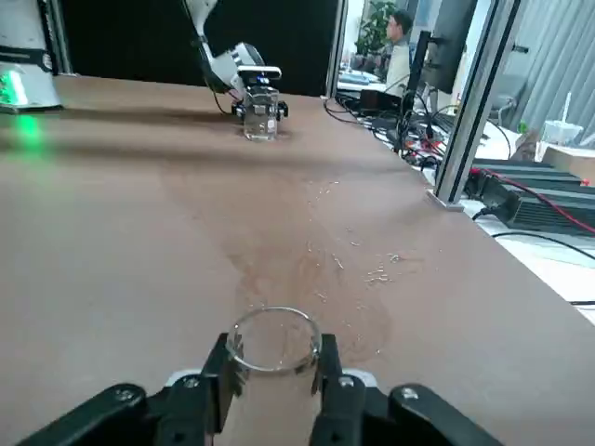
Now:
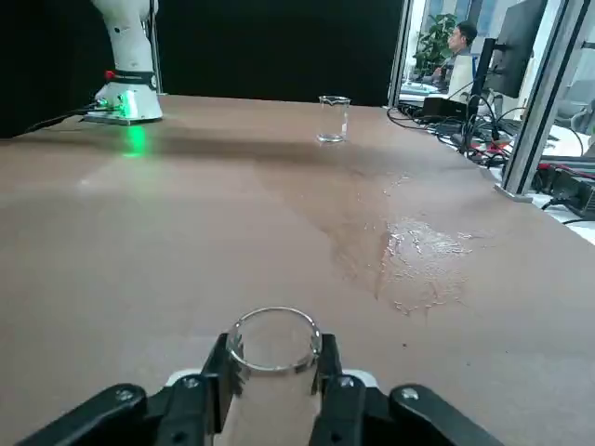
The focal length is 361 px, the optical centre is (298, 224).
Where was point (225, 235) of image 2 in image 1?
[103, 271]
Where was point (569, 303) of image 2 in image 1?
[498, 344]
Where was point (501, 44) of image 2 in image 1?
[436, 37]
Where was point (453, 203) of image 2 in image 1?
[383, 215]
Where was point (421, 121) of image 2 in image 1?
[358, 114]
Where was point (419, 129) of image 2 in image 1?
[355, 123]
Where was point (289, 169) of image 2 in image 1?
[205, 173]
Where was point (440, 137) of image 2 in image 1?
[375, 132]
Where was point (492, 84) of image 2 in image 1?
[427, 77]
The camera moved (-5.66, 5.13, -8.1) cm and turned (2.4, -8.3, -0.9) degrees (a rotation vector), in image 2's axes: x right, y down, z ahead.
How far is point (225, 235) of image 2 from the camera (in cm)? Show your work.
Same point in image 1: (103, 271)
Lens distortion: small
With the camera's turn undone = (103, 271) rotated by (-2.4, 8.3, 0.9) degrees = (164, 280)
Shift in x = 164 − 225 = -61 px
Pixels from centre = 164 − 298 = -134 px
Depth = (focal length × move right − pixels from centre × move ahead) / shift = (361 × (-5.66) − (-134) × (-8.1)) / (-61) = (-2043.26 − 1085.4) / (-61) = -3128.66 / (-61) = 51.3 cm
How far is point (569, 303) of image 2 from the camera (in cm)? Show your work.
Same point in image 1: (498, 344)
Lens distortion: small
With the camera's turn undone = (498, 344) rotated by (-2.4, 8.3, 0.9) degrees = (575, 378)
Shift in y = 378 − 303 = 75 px
Pixels from centre = 378 − 224 = 154 px
Depth = (focal length × move down − pixels from centre × move ahead) / shift = (361 × 5.13 − 154 × (-8.1)) / 75 = (1851.93 − (-1247.4)) / 75 = 3099.33 / 75 = 41.3 cm
